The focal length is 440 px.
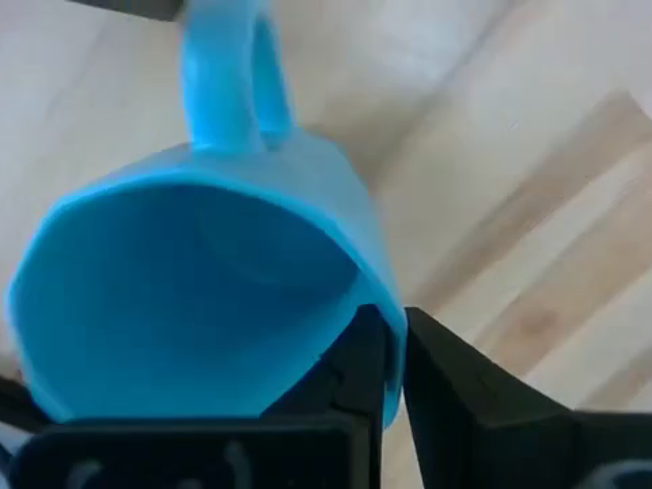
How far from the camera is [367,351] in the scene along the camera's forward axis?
79mm

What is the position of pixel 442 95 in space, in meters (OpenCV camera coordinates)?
(0.050, -0.064, 0.187)

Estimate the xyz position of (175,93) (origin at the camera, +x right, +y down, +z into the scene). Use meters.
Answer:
(-0.059, -0.059, 0.176)

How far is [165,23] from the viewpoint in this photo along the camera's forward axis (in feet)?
0.551

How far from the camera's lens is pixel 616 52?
0.621 feet

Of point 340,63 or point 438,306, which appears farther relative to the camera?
point 438,306

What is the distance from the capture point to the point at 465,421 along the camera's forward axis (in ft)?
0.188

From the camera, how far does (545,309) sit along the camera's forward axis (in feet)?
0.749

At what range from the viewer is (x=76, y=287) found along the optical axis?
0.112m

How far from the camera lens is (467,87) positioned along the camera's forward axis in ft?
0.614

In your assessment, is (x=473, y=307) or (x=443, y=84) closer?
(x=443, y=84)

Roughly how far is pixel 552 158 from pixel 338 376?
0.591 feet

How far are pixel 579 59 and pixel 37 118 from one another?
0.226 metres

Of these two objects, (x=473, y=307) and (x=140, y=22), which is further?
(x=473, y=307)

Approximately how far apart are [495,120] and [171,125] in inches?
5.43

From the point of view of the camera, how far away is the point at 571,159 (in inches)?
7.99

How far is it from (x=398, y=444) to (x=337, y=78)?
196mm
